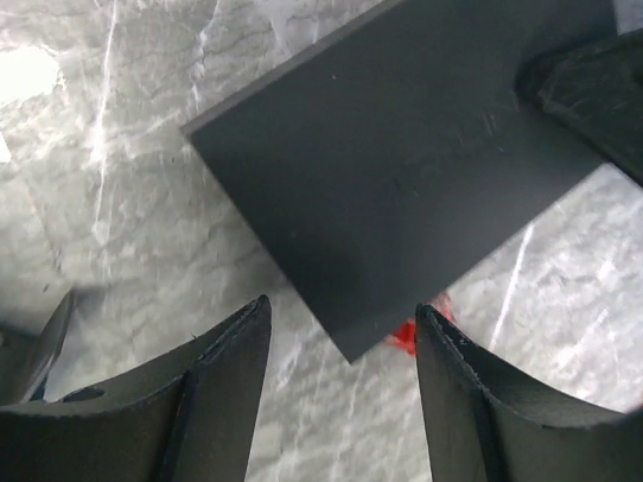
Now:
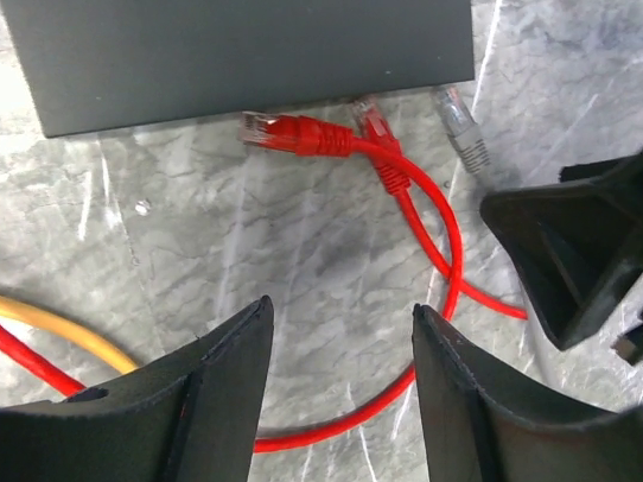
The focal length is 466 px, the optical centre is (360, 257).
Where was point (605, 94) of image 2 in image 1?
[615, 307]
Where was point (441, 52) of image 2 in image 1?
hidden
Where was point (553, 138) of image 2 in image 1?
[562, 356]
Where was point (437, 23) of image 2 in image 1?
hidden
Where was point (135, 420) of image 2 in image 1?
on the gripper
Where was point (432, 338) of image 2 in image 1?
on the gripper
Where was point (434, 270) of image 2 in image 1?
out of view
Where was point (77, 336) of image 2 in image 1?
out of view
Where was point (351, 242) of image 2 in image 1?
out of view
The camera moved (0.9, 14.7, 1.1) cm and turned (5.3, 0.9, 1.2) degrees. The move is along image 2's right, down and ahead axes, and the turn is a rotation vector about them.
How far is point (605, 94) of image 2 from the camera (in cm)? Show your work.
Same point in image 1: (615, 307)
Lens distortion: small
With the camera's turn undone = (615, 307) rotated by (-5.3, -0.9, -1.2) degrees = (610, 345)
Parallax in y = 345 - 94 = 251 px
Pixels from centre = 345 - 257 = 88 px
Depth = (focal length · move down - pixels from centre · move ahead) / parallax = (466 · 14.7 - 88 · 1.1) / 251 = (6850.2 - 96.8) / 251 = 6753.4 / 251 = 26.9 cm
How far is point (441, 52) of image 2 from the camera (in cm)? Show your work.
Same point in image 1: hidden, so can't triangulate
Estimated depth ≈ 18.5 cm
